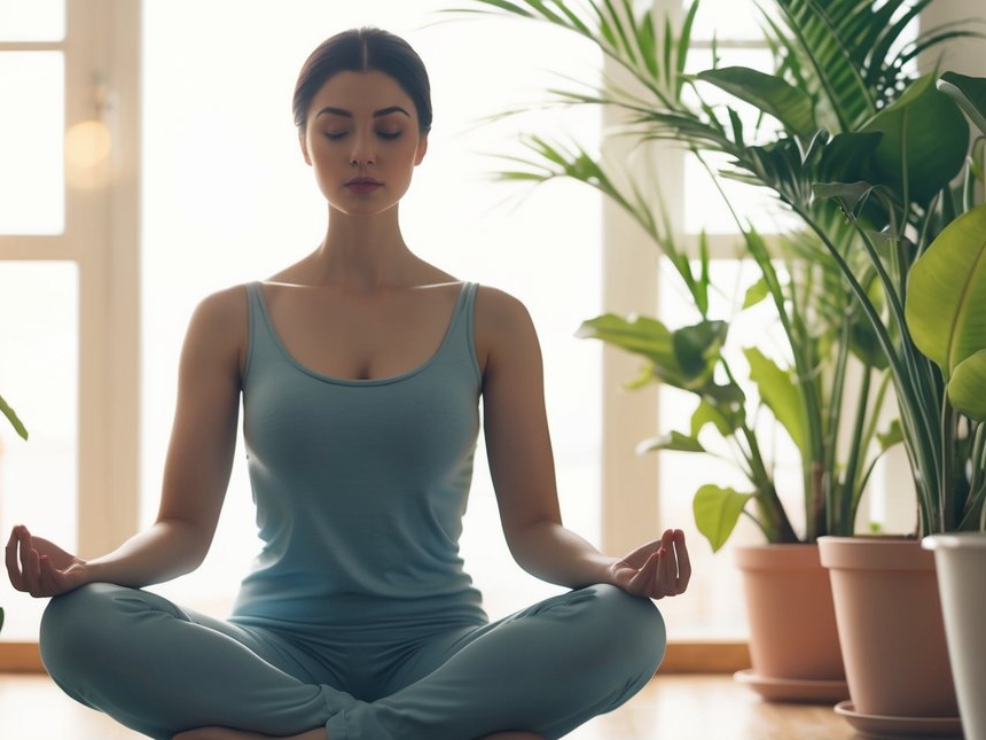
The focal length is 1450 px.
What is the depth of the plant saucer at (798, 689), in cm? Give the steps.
Opposite edges: (734, 680), (848, 693)
Actual size: about 21.0 cm
Apparent size = sqrt((848 - 734)^2 + (693 - 680)^2) = 115 px
Distance from the camera = focal length * actual size / apparent size = 1450 * 21.0 / 115 = 264.8 cm
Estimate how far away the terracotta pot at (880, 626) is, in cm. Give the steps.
Opposite edges: (876, 536), (903, 717)
Actual size: about 29.4 cm
Apparent size = sqrt((903 - 876)^2 + (717 - 536)^2) = 183 px
Distance from the camera = focal length * actual size / apparent size = 1450 * 29.4 / 183 = 233.0 cm
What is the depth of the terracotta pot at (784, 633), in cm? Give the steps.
Opposite edges: (792, 544), (792, 702)
Actual size: about 29.3 cm
Apparent size = 702 - 544 = 158 px
Distance from the camera = focal length * actual size / apparent size = 1450 * 29.3 / 158 = 268.9 cm
